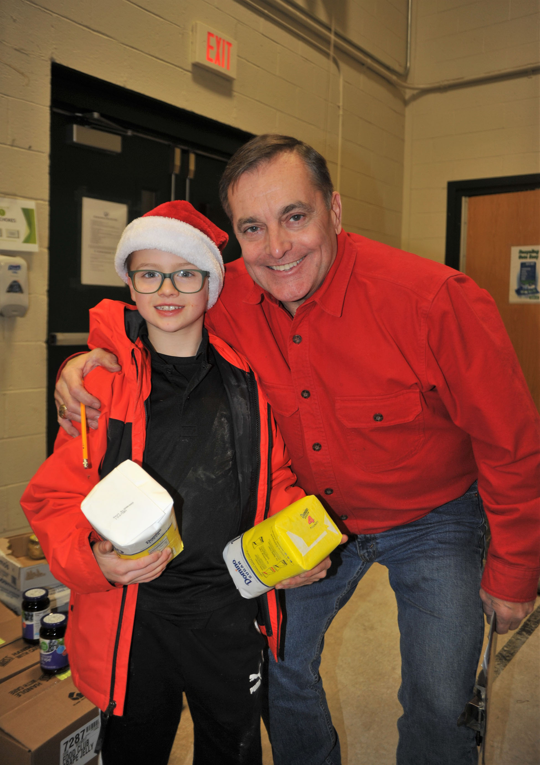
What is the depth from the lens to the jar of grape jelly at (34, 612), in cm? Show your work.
Edge pixels: (35, 587), (35, 643)
Physical span across the view ≈ 17.2 cm
Span in pixels = 643 - 587 = 56 px
Focal length ≈ 570 px
Depth = focal length * physical span / span in pixels = 570 * 17.2 / 56 = 175.1 cm
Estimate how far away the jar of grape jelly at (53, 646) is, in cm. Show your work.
Edge pixels: (51, 612), (53, 672)
Physical span across the view ≈ 17.0 cm
Span in pixels = sqrt((53 - 51)^2 + (672 - 612)^2) = 60 px
Depth = focal length * physical span / span in pixels = 570 * 17.0 / 60 = 161.5 cm
